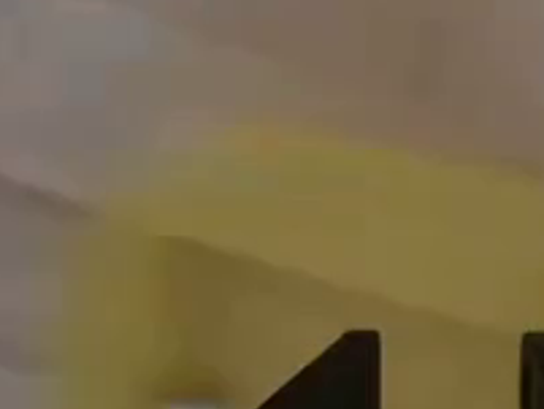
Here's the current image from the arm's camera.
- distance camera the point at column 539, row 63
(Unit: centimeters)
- Roughly 18.3 cm from the viewpoint.
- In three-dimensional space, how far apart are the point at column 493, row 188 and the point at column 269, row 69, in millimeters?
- I'd say 56 mm.
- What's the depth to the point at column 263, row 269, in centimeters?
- Depth: 20.6 cm.
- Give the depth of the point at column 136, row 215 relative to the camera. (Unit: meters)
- 0.205 m from the camera.
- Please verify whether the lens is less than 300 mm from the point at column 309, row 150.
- yep
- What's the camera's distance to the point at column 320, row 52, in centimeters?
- Maybe 18.7 cm.
